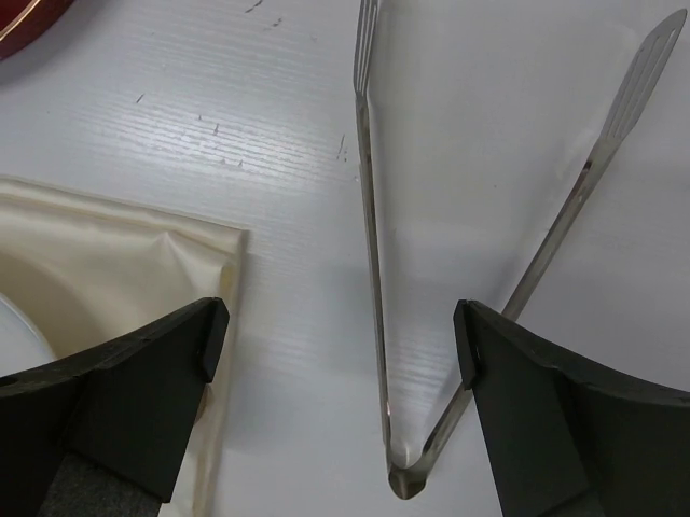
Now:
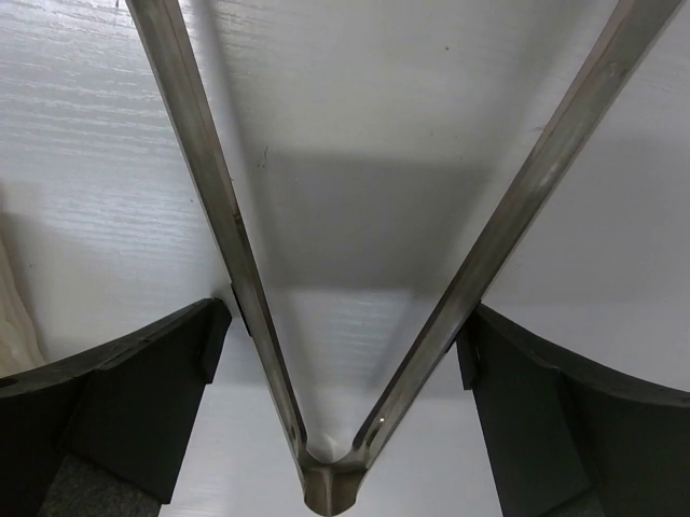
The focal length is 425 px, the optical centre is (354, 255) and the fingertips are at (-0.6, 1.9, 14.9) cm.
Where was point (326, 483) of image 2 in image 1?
[401, 481]
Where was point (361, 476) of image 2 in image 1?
[426, 476]
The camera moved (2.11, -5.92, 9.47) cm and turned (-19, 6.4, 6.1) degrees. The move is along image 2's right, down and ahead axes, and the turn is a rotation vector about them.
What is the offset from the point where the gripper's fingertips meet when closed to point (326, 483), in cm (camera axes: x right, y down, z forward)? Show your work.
In image 1: (401, 481)
Lens distortion: small
With the camera's turn undone = (401, 481) rotated by (19, -6.4, -6.1) degrees = (365, 318)
Parallax in y = 318 - 483 = -165 px
Pixels from centre = 318 - 255 = 63 px
Depth = (focal length * move down - pixels from centre * move ahead) / parallax = (425 * (-5.92) - 63 * 9.47) / (-165) = (-2516 - 596.61) / (-165) = -3112.61 / (-165) = 18.9 cm
Right of the camera ~ -1.3 cm
Down from the camera ~ 10.3 cm
From the fingertips = (right, down, depth) - fingertips = (-1.3, 10.3, 18.9) - (-0.6, 1.9, 14.9) = (-0.7, 8.4, 4.0) cm
Between the fingers? no
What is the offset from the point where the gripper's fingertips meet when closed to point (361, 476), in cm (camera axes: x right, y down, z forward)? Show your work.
In image 1: (426, 476)
Lens distortion: small
With the camera's turn undone = (426, 476) rotated by (19, -6.4, -6.1) degrees = (386, 311)
Parallax in y = 311 - 476 = -165 px
Pixels from centre = 311 - 255 = 56 px
Depth = (focal length * move down - pixels from centre * move ahead) / parallax = (425 * (-5.92) - 56 * 9.47) / (-165) = (-2516 - 530.32) / (-165) = -3046.32 / (-165) = 18.5 cm
Right of the camera = (x - centre x) * depth / focal length = (361 - 354) * 18.5 / 425 = 0.3 cm
Down from the camera = (y - centre y) * depth / focal length = (476 - 255) * 18.5 / 425 = 9.6 cm
From the fingertips = (right, down, depth) - fingertips = (0.3, 9.6, 18.5) - (-0.6, 1.9, 14.9) = (0.9, 7.7, 3.6) cm
Between the fingers? no
